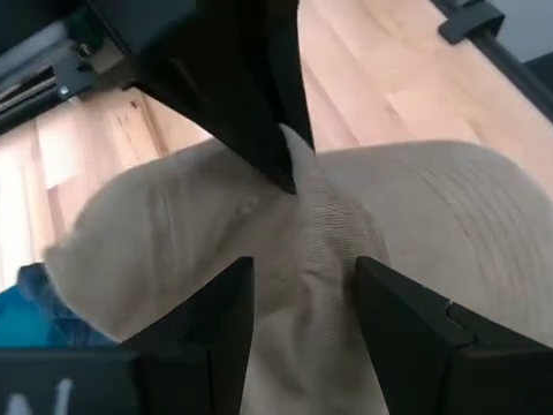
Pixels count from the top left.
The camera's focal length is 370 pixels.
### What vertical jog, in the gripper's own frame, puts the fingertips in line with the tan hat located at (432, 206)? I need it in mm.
up: 9 mm

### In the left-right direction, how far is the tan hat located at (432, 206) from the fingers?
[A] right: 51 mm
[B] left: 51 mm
A

